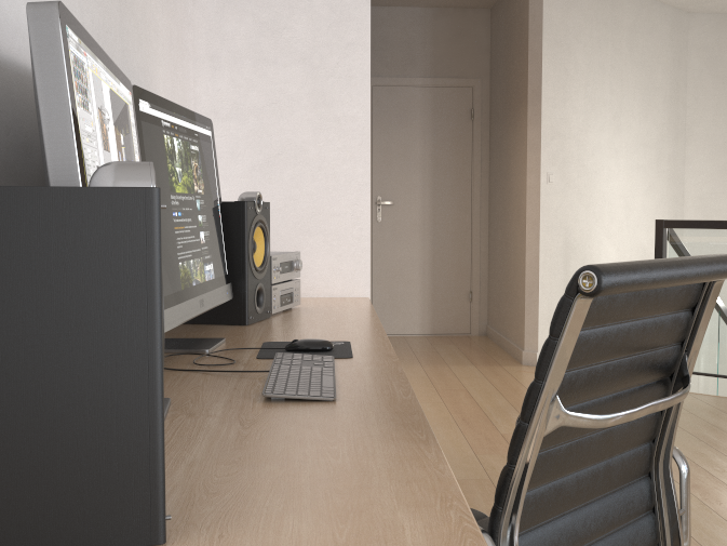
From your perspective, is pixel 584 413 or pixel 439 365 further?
pixel 439 365

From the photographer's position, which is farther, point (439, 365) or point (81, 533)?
point (439, 365)

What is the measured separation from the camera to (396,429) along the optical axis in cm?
134

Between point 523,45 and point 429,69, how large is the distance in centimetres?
144

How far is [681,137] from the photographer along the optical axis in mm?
7912

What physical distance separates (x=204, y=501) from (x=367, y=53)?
8.20 feet

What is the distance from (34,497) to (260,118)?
8.41ft

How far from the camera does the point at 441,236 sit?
7.95 meters

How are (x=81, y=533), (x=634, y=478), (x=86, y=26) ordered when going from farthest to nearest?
(x=86, y=26)
(x=634, y=478)
(x=81, y=533)

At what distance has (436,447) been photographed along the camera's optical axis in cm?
124

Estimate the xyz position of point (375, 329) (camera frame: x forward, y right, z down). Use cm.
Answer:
(247, 3, 14)

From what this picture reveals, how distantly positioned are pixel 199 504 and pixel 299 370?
77 cm

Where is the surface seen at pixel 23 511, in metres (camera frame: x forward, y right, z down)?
(0.84, -0.29, 0.21)

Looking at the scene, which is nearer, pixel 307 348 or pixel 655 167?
pixel 307 348

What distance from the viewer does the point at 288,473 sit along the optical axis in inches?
44.3

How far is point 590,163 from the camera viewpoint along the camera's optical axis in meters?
6.83

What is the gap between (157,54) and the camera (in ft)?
8.46

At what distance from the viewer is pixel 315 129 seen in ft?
10.9

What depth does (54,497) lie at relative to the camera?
0.85 metres

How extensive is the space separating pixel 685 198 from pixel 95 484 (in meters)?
7.78

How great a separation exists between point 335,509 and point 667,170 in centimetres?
730

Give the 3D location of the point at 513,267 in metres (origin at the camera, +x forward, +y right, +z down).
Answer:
(6.88, 1.09, -0.04)

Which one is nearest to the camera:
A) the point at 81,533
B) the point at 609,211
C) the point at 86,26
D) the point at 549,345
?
the point at 81,533
